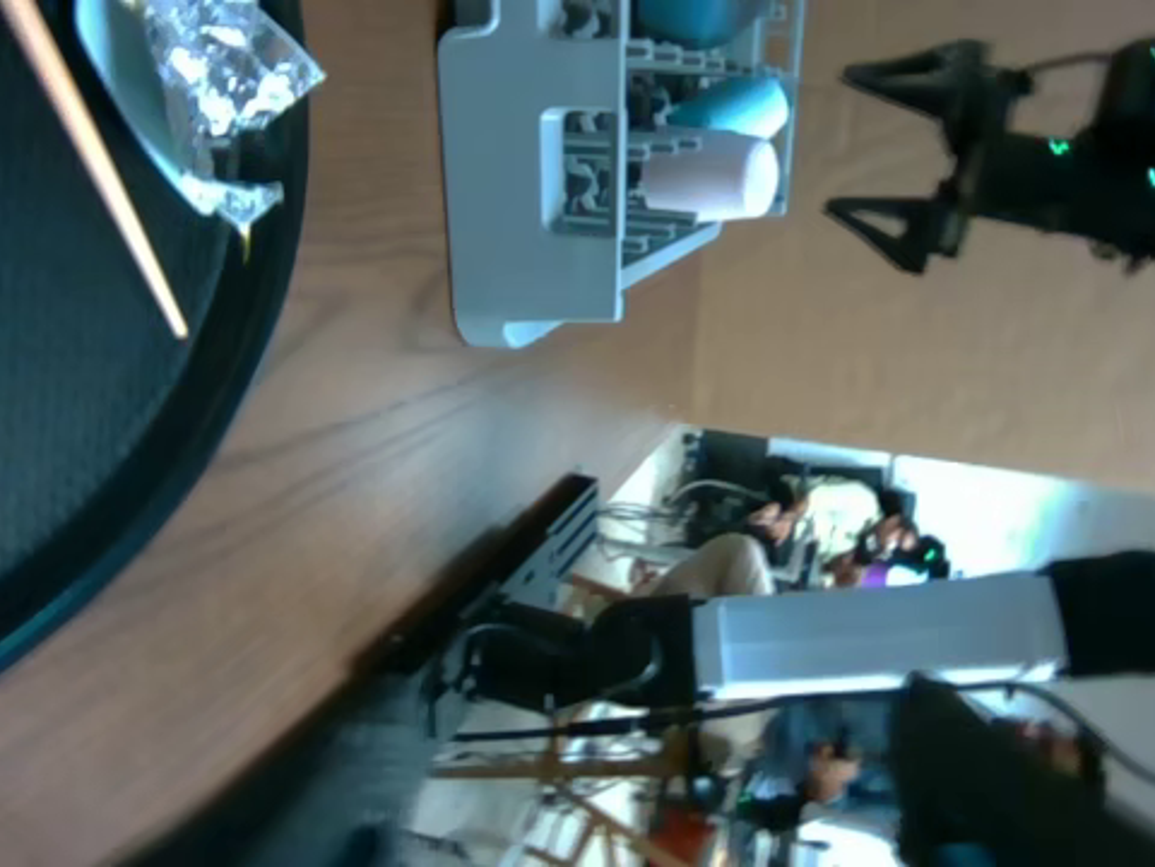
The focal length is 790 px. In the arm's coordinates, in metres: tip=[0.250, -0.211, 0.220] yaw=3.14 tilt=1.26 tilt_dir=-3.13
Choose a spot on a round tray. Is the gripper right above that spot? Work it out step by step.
Round tray: at (54, 410)
Going straight down, the gripper lands: left of the picture
Offset right in the picture ≈ 0.084 m
Offset up in the picture ≈ -0.027 m
Picture right, in the arm's axes = (cos(yaw), sin(yaw)) = (cos(3.14), sin(3.14)) = (-1.000, 0.002)
Picture up, in the arm's axes = (-sin(yaw), cos(yaw)) = (-0.002, -1.000)
Move = offset right × picture right + offset up × picture up = 0.084 × (-1.000, 0.002) + (-0.027) × (-0.002, -1.000) = (-0.084, 0.027) m
New position = tip + move = (0.250, -0.211) + (-0.084, 0.027) = (0.166, -0.184) m
Distance to move = √((-0.084)² + 0.027²) = 0.088 m
Lined up (within 0.02 m)? 0.088 ≥ 0.02, so no
